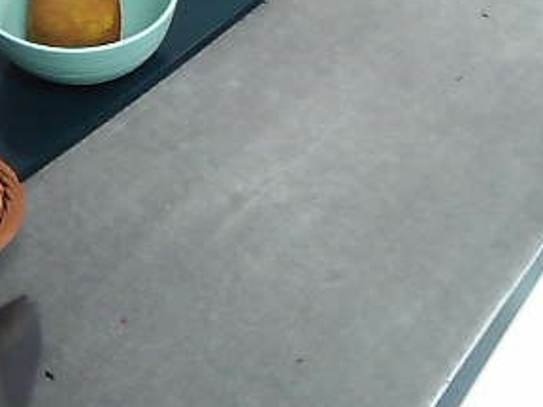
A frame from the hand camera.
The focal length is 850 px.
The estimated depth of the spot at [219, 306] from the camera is 461 mm.
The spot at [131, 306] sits 457 mm from the camera.
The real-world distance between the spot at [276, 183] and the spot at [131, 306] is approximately 112 mm.
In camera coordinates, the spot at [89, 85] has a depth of 545 mm.
